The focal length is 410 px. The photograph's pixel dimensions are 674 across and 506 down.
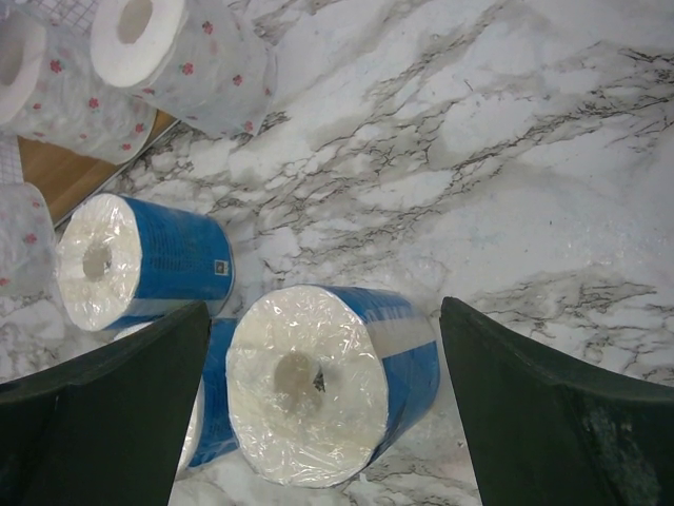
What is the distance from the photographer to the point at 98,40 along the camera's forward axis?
33.5 centimetres

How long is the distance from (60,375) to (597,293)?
0.279 m

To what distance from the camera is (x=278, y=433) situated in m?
0.229

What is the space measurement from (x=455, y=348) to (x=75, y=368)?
10.2 cm

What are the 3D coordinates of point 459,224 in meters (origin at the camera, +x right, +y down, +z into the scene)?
(0.087, -0.023, 0.301)

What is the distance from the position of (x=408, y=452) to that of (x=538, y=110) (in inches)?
10.26

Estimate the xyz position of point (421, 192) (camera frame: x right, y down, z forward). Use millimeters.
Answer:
(63, -48, 316)

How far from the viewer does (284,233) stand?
1.213ft

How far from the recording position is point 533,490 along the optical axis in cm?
7.9

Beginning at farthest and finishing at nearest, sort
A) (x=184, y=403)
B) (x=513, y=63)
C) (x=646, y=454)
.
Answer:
(x=513, y=63) > (x=184, y=403) > (x=646, y=454)

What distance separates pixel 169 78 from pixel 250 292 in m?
0.188

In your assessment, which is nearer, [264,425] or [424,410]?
[264,425]

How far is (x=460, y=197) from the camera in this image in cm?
30.2

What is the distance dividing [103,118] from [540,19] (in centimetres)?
39.2

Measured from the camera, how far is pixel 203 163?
425 mm

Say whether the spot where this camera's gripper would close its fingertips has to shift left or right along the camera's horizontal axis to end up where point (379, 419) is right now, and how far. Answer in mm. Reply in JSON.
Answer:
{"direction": "right", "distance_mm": 26}

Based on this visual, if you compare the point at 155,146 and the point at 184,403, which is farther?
the point at 155,146

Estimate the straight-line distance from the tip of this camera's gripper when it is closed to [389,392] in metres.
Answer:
0.082

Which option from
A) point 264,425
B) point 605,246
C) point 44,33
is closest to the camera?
point 264,425

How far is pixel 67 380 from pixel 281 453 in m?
0.172

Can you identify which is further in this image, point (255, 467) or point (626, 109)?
point (626, 109)

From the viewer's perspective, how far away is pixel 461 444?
0.284 meters

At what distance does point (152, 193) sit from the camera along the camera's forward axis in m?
0.457

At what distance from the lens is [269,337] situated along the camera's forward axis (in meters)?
0.240

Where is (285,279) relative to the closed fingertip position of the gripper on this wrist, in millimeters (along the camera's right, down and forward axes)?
(-41, 2, 215)

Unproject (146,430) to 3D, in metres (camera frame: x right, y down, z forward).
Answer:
(-0.047, 0.043, 0.100)

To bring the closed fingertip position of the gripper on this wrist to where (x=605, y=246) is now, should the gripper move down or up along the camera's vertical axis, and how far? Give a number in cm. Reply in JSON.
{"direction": "up", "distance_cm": 2.5}
